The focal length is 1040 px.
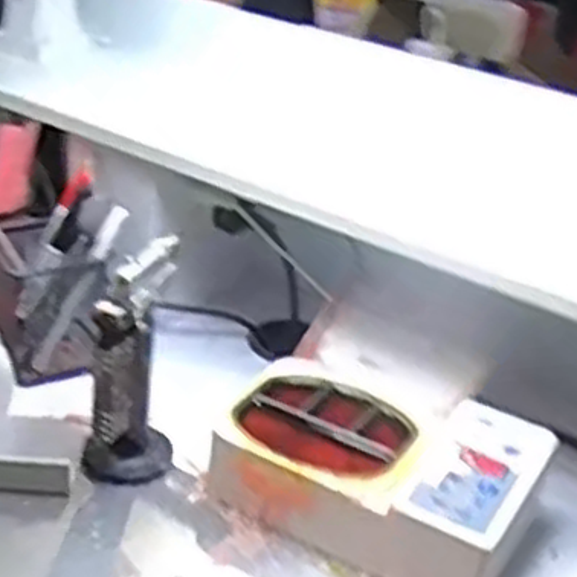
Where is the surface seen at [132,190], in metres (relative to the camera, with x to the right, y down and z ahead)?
(-0.109, -0.068, 0.725)

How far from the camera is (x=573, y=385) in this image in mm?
886

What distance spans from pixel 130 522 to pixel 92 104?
16.64 inches

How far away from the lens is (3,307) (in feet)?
2.42

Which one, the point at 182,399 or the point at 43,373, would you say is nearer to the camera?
the point at 43,373

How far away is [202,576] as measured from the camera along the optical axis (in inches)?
23.66

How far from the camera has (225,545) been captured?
0.63 m

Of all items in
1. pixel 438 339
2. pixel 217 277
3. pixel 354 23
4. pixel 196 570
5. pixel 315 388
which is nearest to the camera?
pixel 196 570

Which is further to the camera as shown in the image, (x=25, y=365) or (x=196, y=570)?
(x=25, y=365)

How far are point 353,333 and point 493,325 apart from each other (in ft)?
0.34

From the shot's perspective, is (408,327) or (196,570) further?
(408,327)

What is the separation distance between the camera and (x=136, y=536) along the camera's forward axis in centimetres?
61.8

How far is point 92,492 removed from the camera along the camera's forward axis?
651mm

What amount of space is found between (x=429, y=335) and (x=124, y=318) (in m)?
0.27

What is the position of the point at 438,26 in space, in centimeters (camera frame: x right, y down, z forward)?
(18.7, -32.6, 135.1)

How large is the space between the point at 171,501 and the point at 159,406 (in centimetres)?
20.4

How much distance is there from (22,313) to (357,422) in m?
0.26

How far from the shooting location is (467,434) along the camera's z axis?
63.5 centimetres

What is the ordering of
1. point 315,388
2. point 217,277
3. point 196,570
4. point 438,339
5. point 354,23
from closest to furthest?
1. point 196,570
2. point 315,388
3. point 438,339
4. point 217,277
5. point 354,23

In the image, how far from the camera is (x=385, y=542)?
0.60 metres

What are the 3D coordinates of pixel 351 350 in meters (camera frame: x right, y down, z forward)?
(0.047, 0.046, 0.775)

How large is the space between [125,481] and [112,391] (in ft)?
0.20

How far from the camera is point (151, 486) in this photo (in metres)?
0.66
